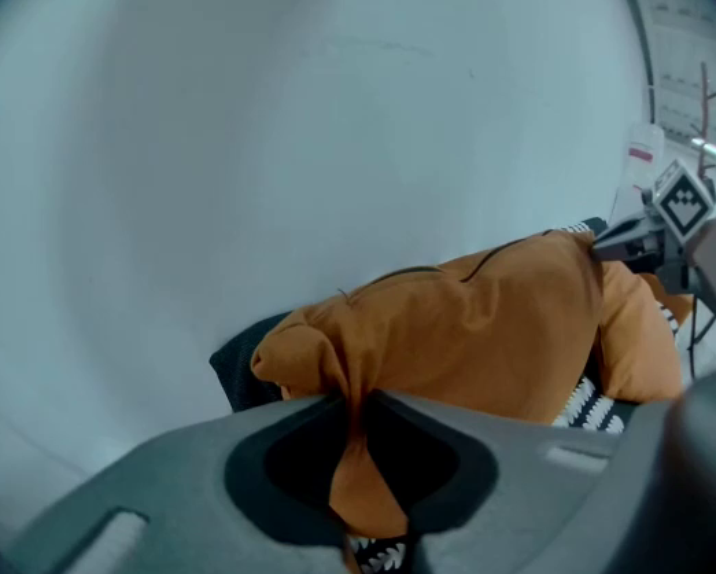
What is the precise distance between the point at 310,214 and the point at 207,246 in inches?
4.28

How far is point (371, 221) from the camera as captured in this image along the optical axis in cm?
24.0

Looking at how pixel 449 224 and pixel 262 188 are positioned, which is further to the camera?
pixel 449 224

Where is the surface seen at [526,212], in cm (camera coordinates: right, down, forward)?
(35.4, -16.1, 35.7)

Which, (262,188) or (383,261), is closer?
(262,188)

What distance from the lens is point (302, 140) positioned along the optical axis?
169 millimetres

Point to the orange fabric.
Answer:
(494, 338)

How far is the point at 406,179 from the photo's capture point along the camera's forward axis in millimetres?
230

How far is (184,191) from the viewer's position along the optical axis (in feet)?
0.48

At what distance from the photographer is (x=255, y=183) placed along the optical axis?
0.17m

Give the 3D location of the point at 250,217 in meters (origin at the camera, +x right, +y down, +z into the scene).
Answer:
(-0.104, -0.068, 0.184)

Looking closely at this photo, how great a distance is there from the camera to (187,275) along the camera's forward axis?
180 mm

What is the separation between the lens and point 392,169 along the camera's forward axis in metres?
0.22

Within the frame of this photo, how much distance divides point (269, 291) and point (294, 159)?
0.14 metres

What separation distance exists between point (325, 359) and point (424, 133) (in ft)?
0.85

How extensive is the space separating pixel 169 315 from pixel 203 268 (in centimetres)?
7.5

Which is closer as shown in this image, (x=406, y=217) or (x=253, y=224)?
(x=253, y=224)

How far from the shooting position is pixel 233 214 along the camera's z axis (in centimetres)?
17.6
